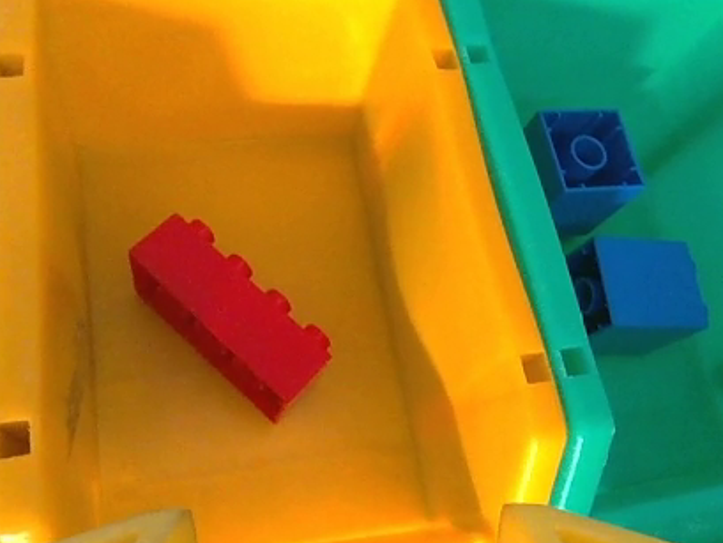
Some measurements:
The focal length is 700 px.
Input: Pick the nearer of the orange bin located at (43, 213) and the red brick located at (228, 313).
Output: The orange bin.
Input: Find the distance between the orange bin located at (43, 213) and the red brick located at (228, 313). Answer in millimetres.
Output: ~61 mm.
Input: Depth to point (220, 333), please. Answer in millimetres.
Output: ~194 mm.
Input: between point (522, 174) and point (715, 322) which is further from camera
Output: Point (715, 322).
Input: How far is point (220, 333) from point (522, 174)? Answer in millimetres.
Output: ~93 mm.
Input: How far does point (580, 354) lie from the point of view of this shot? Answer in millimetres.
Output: ~166 mm.
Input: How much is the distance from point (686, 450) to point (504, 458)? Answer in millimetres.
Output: ~118 mm.
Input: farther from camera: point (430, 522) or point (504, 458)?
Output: Point (430, 522).
